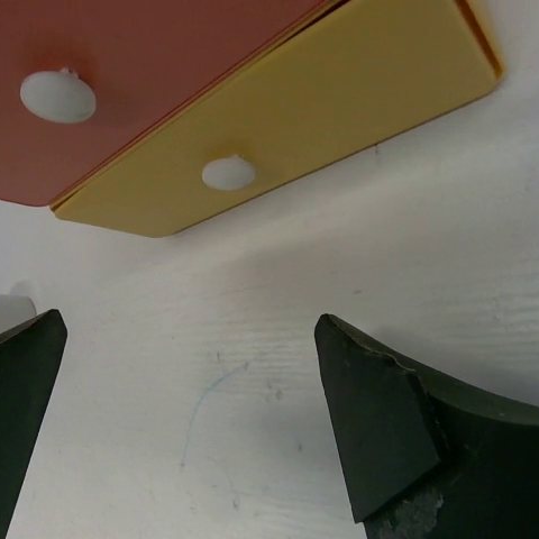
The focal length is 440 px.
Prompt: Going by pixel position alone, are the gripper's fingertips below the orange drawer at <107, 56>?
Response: yes

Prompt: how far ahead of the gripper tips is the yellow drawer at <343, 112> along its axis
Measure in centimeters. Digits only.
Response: 5.4

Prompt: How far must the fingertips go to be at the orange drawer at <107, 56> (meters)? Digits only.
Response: 0.085

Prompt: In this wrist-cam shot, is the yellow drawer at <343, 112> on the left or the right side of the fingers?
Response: right

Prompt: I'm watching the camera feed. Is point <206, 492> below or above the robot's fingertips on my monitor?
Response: below

